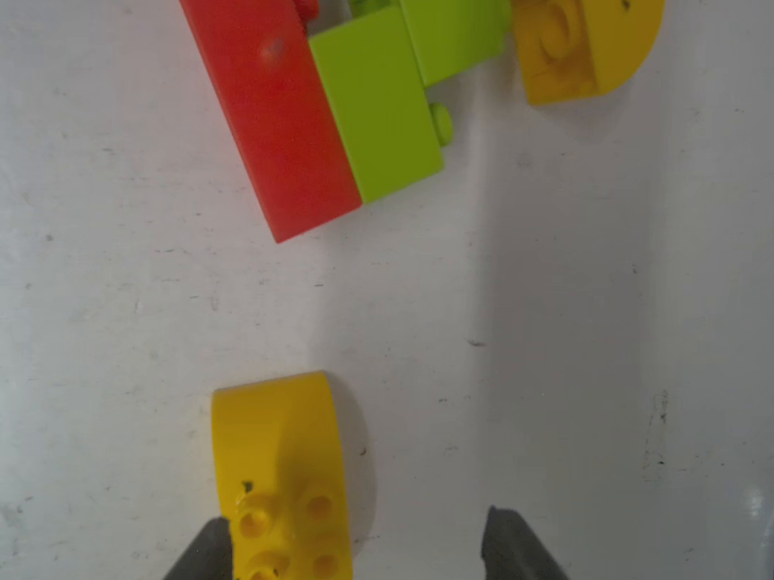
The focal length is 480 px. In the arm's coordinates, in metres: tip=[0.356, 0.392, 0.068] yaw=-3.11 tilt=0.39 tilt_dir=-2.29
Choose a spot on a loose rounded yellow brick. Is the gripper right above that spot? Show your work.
Loose rounded yellow brick: pixel (283, 482)
Spot straight below the gripper: (303, 446)
Offset right in the picture ≈ -0.005 m
Offset up in the picture ≈ -0.008 m
Picture right, in the arm's axes = (cos(yaw), sin(yaw)) = (cos(-3.11), sin(-3.11)) = (-1.000, -0.032)
Picture up, in the arm's axes = (-sin(yaw), cos(yaw)) = (0.032, -1.000)
Move = offset right × picture right + offset up × picture up = -0.005 × (-1.000, -0.032) + (-0.008) × (0.032, -1.000) = (0.005, 0.008) m
Target = tip + move = (0.356, 0.392) + (0.005, 0.008) = (0.361, 0.400) m
Distance to move = √(0.005² + 0.008²) = 0.009 m
Lined up (within 0.02 m)? 0.009 < 0.02, so yes
